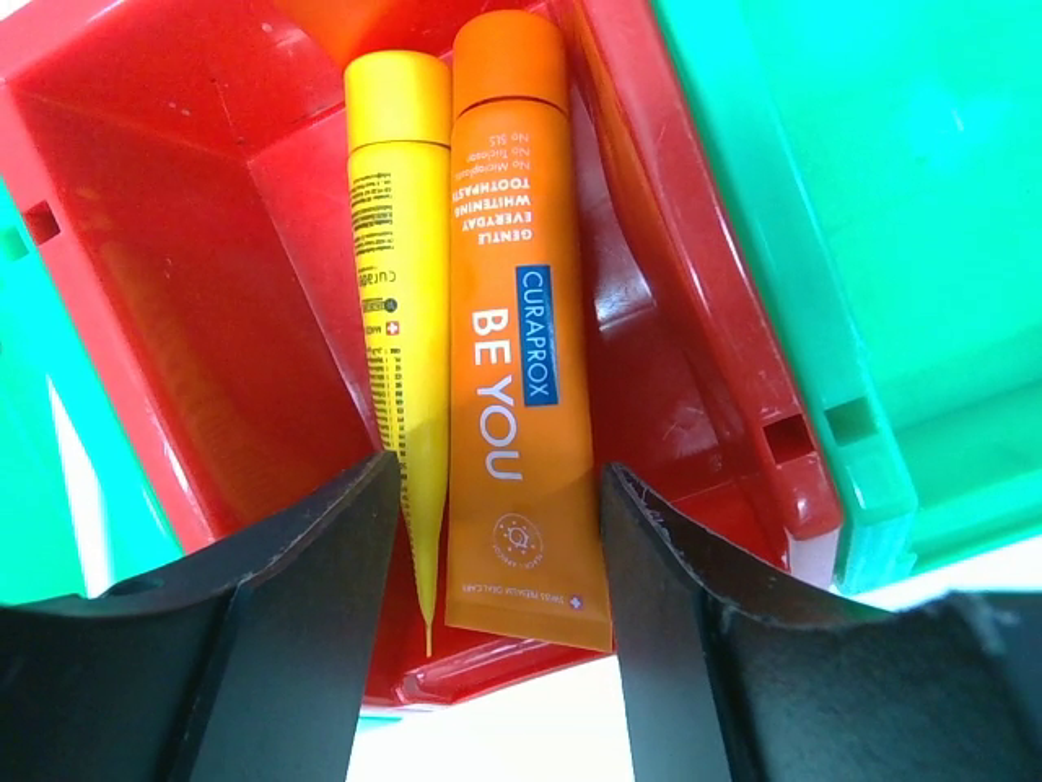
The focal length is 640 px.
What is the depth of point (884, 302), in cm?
16.5
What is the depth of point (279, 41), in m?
0.14
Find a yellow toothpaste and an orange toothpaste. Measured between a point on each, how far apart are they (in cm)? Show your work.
Yellow toothpaste: pixel (399, 90), depth ≈ 15.0 cm
Orange toothpaste: pixel (526, 561), depth ≈ 13.7 cm
Difference in the image plane ≈ 11.1 cm
Depth difference = 15.0 − 13.7 = 1.3 cm
Straight-line distance = √(difference in the image plane² + depth difference²) = √(11.1² + 1.3²) = 11.2 cm
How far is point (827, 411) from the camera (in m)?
0.10
